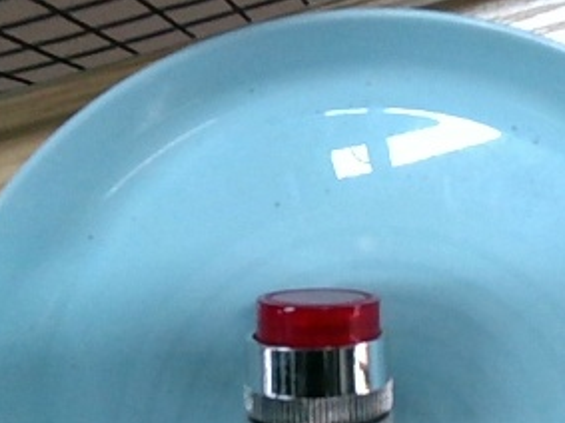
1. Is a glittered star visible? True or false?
false
